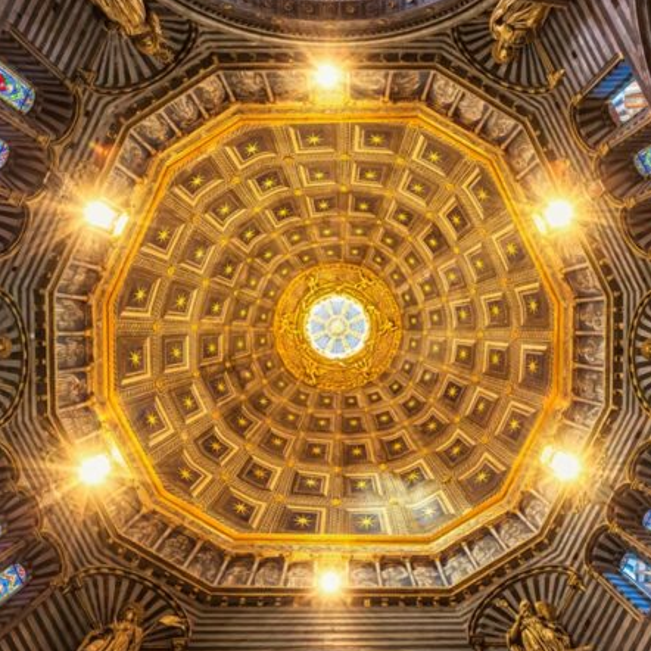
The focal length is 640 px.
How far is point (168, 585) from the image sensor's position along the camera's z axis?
21.2 meters

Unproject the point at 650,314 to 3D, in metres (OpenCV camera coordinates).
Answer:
(9.55, -0.32, 18.68)

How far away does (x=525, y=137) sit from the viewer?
20.2m

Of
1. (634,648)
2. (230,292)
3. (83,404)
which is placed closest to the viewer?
(634,648)

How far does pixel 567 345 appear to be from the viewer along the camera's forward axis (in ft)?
74.6

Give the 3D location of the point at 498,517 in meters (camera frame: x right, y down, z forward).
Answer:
(6.43, 7.14, 23.47)

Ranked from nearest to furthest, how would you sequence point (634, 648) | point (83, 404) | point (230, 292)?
point (634, 648) < point (83, 404) < point (230, 292)

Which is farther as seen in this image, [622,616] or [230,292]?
[230,292]

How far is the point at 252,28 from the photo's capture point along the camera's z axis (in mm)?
19307

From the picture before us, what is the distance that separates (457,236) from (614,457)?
11.1 metres

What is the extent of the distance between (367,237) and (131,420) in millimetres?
13078

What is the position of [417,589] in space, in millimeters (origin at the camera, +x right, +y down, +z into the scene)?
(3089, 8868, 21166)

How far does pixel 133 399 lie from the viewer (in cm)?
2523

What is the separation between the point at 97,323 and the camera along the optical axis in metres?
22.9

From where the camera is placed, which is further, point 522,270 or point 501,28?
point 522,270

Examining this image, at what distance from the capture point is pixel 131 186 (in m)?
21.7

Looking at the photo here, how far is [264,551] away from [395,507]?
6.24m

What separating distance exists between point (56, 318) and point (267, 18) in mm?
11379

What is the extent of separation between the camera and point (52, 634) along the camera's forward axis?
1881 centimetres

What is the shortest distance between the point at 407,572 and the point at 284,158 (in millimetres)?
16361

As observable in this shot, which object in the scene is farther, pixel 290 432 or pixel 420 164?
pixel 290 432

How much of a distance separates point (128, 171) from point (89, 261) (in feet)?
10.8

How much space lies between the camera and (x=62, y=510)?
66.6ft
